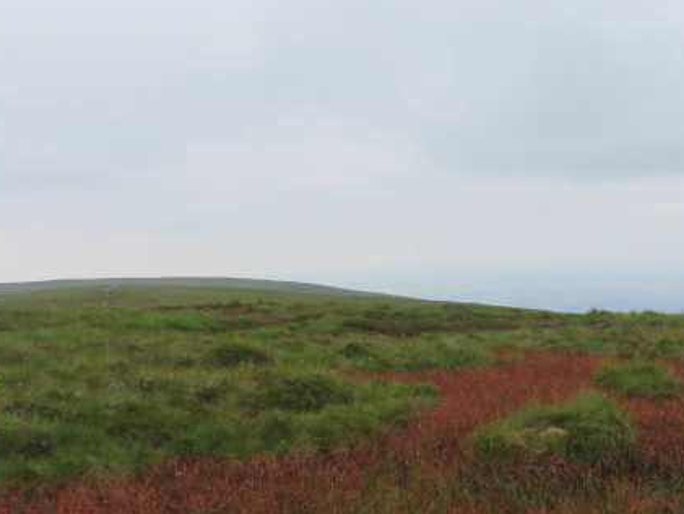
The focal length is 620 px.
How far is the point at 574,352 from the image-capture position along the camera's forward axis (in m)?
18.6

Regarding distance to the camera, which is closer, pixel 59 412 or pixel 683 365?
pixel 59 412

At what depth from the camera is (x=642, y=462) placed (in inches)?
326

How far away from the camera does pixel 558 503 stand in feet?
23.2

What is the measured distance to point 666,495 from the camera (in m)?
7.43

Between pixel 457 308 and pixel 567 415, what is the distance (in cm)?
3158

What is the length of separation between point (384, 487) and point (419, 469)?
0.78m

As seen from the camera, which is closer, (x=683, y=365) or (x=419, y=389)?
(x=419, y=389)

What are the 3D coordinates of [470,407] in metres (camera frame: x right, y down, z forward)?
(2.20, 2.63, 10.57)

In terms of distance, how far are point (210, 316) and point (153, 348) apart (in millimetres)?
13385

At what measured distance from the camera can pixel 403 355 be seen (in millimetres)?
16871

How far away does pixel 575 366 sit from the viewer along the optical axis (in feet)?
48.8

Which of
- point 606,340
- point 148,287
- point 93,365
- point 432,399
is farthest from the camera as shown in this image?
point 148,287

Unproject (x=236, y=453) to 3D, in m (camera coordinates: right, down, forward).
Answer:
(-1.56, 2.90, 8.79)

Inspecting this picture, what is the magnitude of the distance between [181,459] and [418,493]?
356cm

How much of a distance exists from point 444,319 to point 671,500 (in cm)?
2541

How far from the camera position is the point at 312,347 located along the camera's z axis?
18.5 meters

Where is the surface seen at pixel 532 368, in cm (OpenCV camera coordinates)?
(454, 273, 1486)

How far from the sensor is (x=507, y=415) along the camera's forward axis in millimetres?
9687

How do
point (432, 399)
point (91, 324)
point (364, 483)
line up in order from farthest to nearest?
1. point (91, 324)
2. point (432, 399)
3. point (364, 483)

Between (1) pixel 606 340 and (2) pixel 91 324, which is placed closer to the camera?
(1) pixel 606 340

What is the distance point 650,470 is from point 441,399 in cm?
406

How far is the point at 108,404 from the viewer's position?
34.0ft
